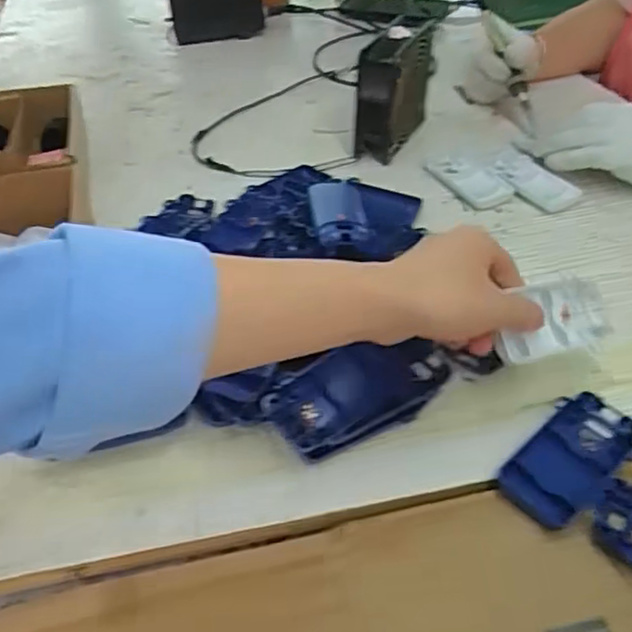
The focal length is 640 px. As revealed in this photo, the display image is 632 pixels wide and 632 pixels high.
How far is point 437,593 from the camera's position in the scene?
373mm

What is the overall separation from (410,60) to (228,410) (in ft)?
1.352

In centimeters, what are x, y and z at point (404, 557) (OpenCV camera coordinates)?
(4.8, 13.5, 38.5)

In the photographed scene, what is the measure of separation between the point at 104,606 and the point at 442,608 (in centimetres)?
18.5

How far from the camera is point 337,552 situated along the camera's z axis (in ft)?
1.267

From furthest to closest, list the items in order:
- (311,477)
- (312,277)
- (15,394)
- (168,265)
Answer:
1. (311,477)
2. (312,277)
3. (168,265)
4. (15,394)

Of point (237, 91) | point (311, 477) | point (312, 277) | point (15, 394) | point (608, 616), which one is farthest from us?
point (237, 91)

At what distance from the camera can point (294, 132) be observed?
2.398 ft

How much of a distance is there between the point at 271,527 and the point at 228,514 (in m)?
0.026

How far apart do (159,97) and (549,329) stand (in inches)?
23.84

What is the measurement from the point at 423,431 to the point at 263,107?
50.2 cm

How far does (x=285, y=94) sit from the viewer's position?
31.53 inches

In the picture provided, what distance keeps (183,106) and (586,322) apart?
1.834 ft

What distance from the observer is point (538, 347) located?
1.389 feet

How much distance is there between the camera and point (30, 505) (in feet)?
1.285

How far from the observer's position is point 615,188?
24.79 inches

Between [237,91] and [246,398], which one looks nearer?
[246,398]

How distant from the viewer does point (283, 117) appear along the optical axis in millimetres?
767

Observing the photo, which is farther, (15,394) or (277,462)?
(277,462)

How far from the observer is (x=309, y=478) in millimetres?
412

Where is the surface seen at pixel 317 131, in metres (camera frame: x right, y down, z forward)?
(0.001, -0.220, 0.740)

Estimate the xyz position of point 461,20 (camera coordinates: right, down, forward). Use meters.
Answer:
(0.227, -0.463, 0.978)

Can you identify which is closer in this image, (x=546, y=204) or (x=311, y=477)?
(x=311, y=477)
